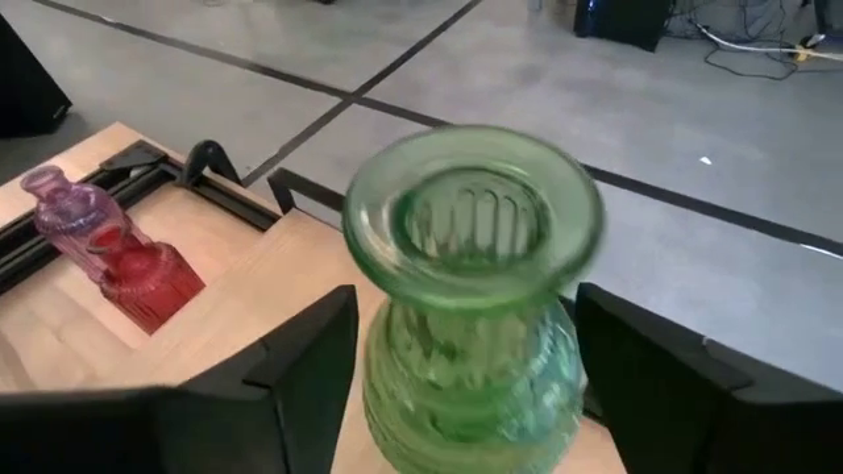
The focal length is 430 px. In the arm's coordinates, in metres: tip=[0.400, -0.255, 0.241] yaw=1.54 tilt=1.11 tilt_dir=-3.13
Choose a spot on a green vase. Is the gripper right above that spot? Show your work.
Green vase: pixel (472, 217)
Spot straight below the gripper: (460, 305)
Error right in the image ≈ 0.003 m
Error up in the image ≈ 0.001 m
Image right, in the arm's axes = (cos(yaw), sin(yaw)) = (cos(1.54), sin(1.54)) = (0.031, 1.000)
Image up, in the arm's axes = (-sin(yaw), cos(yaw)) = (-1.000, 0.031)
Move = error right × image right + error up × image up = 0.003 × (0.031, 1.000) + 0.001 × (-1.000, 0.031) = (-0.001, 0.003) m
Target = tip + move = (0.400, -0.255) + (-0.001, 0.003) = (0.399, -0.252) m
Distance to move = √((-0.001)² + 0.003²) = 0.003 m
Lined up (within 0.02 m)? 0.003 < 0.02, so yes
